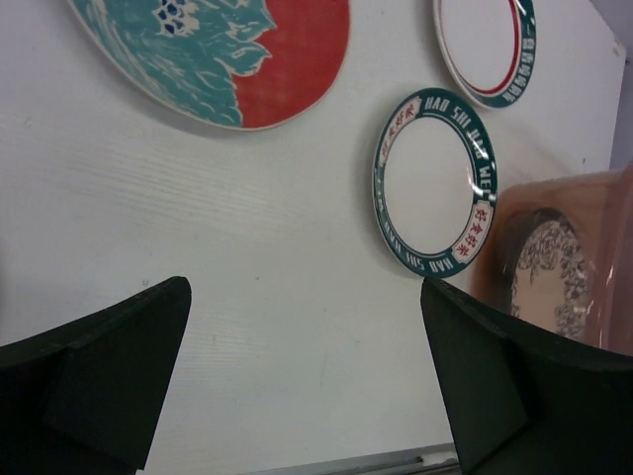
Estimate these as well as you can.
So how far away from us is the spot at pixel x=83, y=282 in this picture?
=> around 244 millimetres
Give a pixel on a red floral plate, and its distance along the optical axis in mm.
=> x=227, y=49, 280 millimetres
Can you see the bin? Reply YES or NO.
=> YES
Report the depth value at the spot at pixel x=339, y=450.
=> around 369 millimetres
